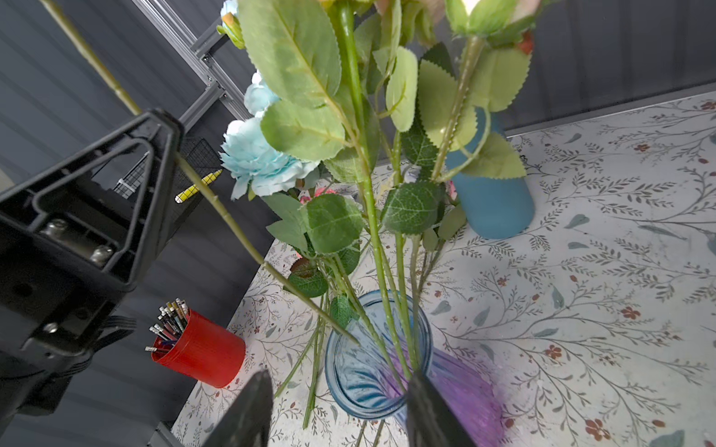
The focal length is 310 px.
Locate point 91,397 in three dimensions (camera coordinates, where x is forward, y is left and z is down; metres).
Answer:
(0.604, 0.550, 0.336)

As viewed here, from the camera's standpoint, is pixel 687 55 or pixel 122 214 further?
pixel 687 55

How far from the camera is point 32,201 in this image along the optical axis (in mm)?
128

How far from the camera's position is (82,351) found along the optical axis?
0.424 feet

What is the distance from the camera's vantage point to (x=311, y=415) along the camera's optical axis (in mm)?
506

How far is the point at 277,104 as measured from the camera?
15.2 cm

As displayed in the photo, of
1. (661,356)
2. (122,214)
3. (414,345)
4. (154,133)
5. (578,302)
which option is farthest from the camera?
(578,302)

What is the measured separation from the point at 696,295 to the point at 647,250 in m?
0.061

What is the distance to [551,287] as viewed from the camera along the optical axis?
42.8cm

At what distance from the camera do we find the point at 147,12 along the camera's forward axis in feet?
2.272

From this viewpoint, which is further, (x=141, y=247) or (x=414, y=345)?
(x=414, y=345)

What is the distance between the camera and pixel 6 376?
153 mm

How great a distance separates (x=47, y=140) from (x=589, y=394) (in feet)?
3.084

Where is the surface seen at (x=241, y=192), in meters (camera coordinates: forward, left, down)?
(0.207, 0.081, -0.020)

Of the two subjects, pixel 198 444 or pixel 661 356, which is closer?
pixel 661 356

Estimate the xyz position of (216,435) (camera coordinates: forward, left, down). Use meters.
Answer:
(0.067, 0.032, 0.044)

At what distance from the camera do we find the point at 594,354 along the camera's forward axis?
0.365 m

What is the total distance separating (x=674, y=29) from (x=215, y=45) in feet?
2.879

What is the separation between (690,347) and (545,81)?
43.1 centimetres

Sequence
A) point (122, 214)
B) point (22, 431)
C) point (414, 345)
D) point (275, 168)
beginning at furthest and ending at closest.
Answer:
point (22, 431) → point (414, 345) → point (275, 168) → point (122, 214)

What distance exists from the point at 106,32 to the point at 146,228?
2.583 ft

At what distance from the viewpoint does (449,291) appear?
1.648 feet

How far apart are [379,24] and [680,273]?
1.428 feet
